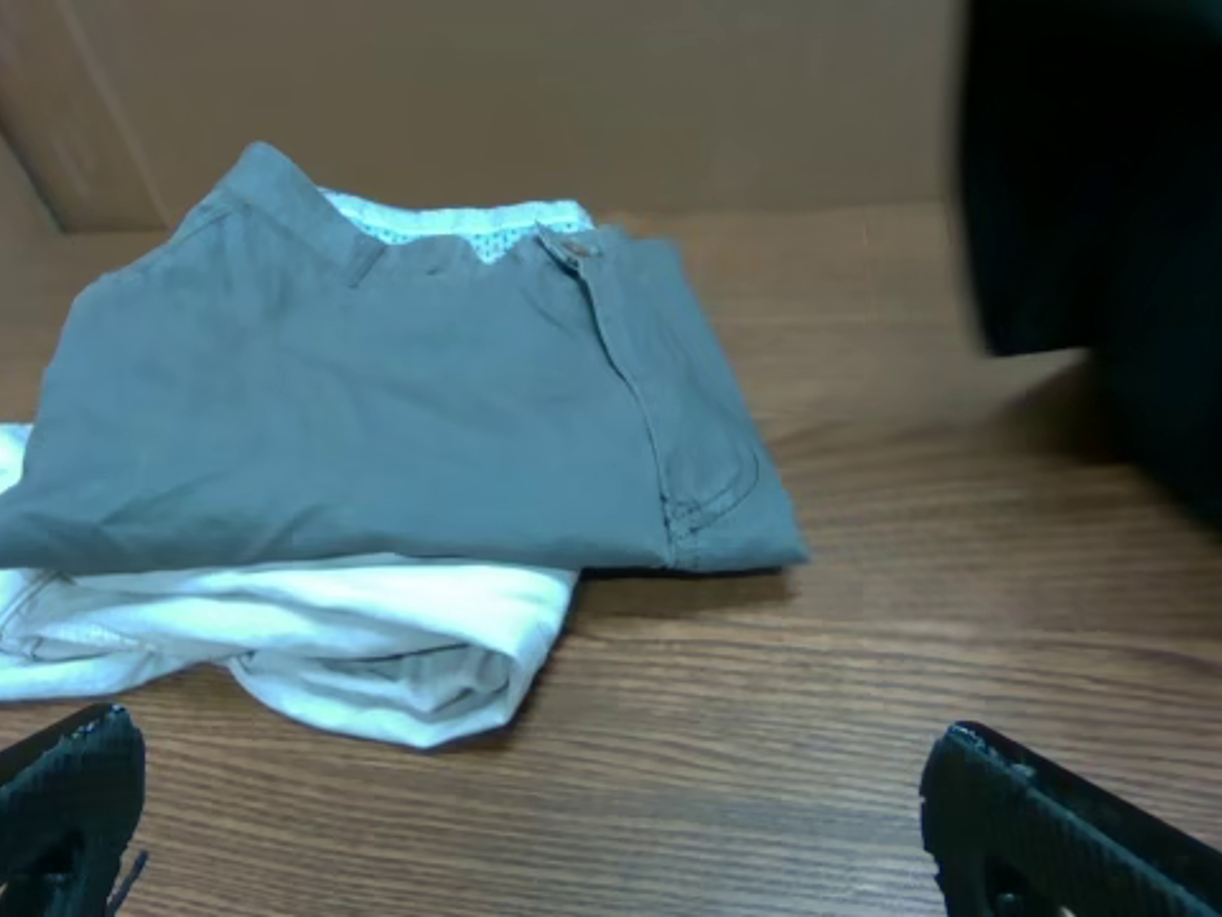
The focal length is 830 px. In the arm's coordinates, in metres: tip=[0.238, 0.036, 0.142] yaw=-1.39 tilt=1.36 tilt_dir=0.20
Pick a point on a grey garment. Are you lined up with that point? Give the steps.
Grey garment: pixel (360, 406)
Spot straight below the gripper: below the picture
Gap right in the picture ≈ -0.077 m
Gap up in the picture ≈ 0.207 m
Picture right, in the arm's axes = (cos(yaw), sin(yaw)) = (cos(-1.39), sin(-1.39)) = (0.180, -0.984)
Picture up, in the arm's axes = (-sin(yaw), cos(yaw)) = (0.984, 0.180)
Move = gap right · picture right + gap up · picture up = -0.077 · (0.180, -0.984) + 0.207 · (0.984, 0.180) = (0.190, 0.113) m
Target = tip + move = (0.238, 0.036) + (0.190, 0.113) = (0.428, 0.149) m
Length of the move = √(0.190² + 0.113²) = 0.221 m
Lined up (within 0.02 m)? 0.221 ≥ 0.02, so no
